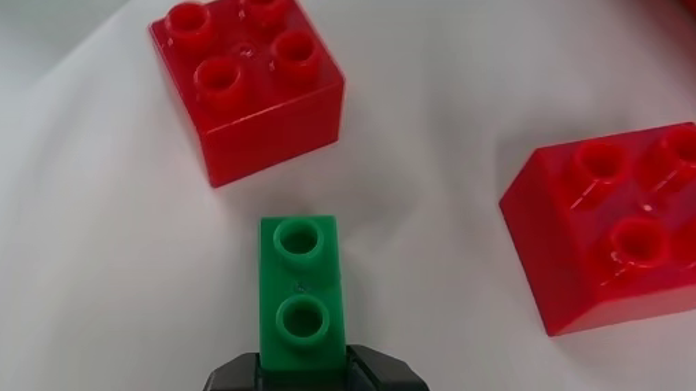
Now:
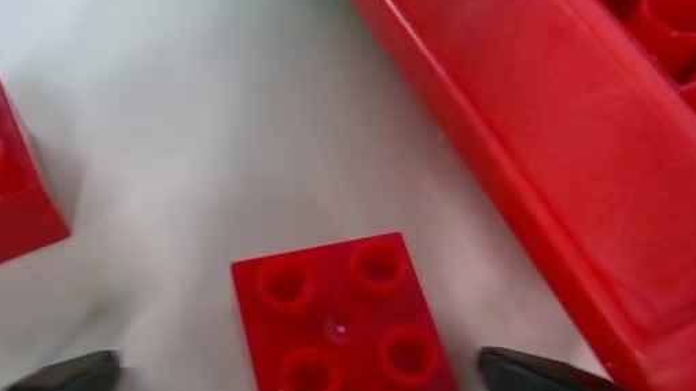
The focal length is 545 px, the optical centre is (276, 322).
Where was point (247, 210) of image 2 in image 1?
[494, 122]
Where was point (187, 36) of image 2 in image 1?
out of view
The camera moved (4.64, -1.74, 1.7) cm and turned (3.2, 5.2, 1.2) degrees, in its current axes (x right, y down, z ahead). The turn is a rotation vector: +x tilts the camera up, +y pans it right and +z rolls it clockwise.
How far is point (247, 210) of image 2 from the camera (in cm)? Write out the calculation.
Same point in image 1: (494, 122)
Lens distortion: small
Corrected for the turn = (494, 122) rotated by (-3.2, -5.2, -1.2) degrees = (431, 158)
Shift in x = 431 - 247 = 184 px
Pixels from centre = 431 - 276 = 155 px
Depth = (focal length * move right - pixels from centre * move ahead) / shift = (545 * 4.64 - 155 * 1.7) / 184 = (2528.8 - 263.5) / 184 = 2265.3 / 184 = 12.3 cm
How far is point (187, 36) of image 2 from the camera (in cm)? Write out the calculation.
Same point in image 1: out of view, so can't triangulate
Depth ~ 14.3 cm
